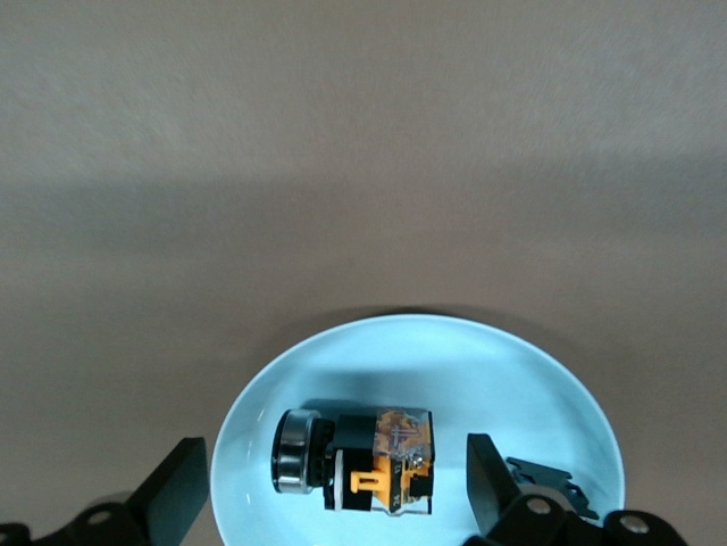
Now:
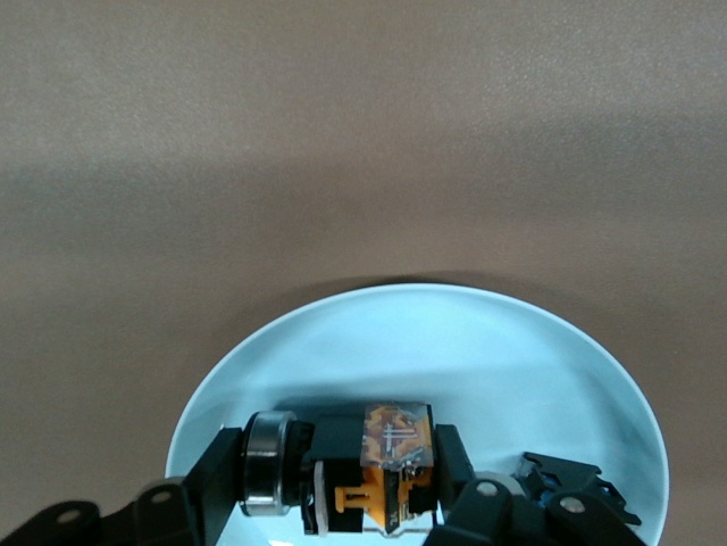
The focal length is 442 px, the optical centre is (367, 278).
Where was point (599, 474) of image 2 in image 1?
[569, 479]
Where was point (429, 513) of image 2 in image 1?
[426, 498]
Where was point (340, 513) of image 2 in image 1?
[354, 493]
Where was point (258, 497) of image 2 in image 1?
[288, 477]
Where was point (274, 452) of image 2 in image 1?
[302, 442]
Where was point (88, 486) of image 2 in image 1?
[140, 466]
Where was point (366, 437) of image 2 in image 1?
[377, 434]
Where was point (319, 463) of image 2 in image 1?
[340, 451]
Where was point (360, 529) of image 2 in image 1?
[369, 508]
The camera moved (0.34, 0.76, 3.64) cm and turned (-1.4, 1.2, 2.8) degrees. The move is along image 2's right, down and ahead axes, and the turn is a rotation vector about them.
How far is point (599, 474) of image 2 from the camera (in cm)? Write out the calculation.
Same point in image 1: (569, 479)
Lens distortion: small
Without the rotation = (569, 479) rotated by (1.4, -1.2, -2.8) degrees = (565, 455)
Disparity in x = 565 - 599 = -34 px
Pixels from centre = 565 - 367 = 198 px
Depth = (focal length * move right - pixels from centre * move ahead) / disparity = (442 * 0.34 - 198 * 3.64) / (-34) = (150.28 - 720.72) / (-34) = -570.44 / (-34) = 16.8 cm
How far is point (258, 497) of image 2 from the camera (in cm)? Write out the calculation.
Same point in image 1: (288, 477)
Lens distortion: small
Without the rotation = (288, 477) rotated by (1.4, -1.2, -2.8) degrees = (289, 469)
Disparity in x = 289 - 258 = 31 px
Pixels from centre = 289 - 367 = -78 px
Depth = (focal length * move right - pixels from centre * move ahead) / disparity = (442 * 0.34 - (-78) * 3.64) / 31 = (150.28 - (-283.92)) / 31 = 434.2 / 31 = 14.0 cm
